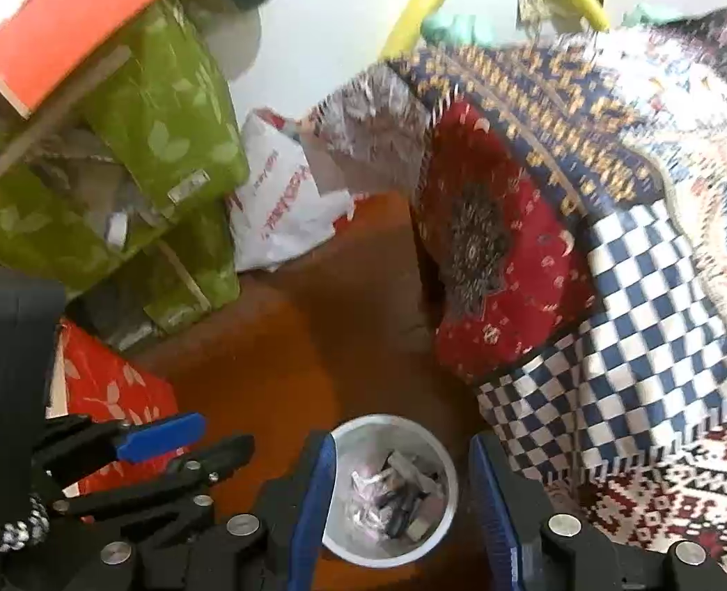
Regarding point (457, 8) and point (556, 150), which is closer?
point (556, 150)

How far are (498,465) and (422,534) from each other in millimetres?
557

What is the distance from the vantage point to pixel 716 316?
214 mm

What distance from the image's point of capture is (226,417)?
0.76 metres

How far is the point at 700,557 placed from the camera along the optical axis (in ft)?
0.17

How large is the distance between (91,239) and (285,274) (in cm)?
43.8

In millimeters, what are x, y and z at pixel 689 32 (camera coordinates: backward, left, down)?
(-376, -427, -379)

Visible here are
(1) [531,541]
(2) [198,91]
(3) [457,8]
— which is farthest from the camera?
(3) [457,8]

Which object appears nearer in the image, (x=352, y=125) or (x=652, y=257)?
(x=652, y=257)

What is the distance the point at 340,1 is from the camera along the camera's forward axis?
0.80m

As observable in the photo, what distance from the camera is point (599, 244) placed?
0.23 metres

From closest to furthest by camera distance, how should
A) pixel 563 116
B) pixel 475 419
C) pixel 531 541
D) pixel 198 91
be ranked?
pixel 531 541 < pixel 563 116 < pixel 198 91 < pixel 475 419

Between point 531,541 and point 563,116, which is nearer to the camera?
point 531,541

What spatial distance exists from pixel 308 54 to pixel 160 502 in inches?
38.96

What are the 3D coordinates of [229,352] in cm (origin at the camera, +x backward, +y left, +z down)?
(-83.0, 27.0, 11.1)

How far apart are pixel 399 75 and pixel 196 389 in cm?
68.9

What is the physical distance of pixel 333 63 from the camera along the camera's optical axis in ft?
3.05

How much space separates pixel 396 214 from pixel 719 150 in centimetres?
70.7

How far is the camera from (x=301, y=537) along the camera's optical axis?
7.6 cm

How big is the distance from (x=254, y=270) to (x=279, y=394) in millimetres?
293

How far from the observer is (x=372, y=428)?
20.60 inches

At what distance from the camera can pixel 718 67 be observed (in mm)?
336

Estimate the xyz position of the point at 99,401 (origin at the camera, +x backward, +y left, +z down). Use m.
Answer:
(-0.536, 0.393, 0.144)
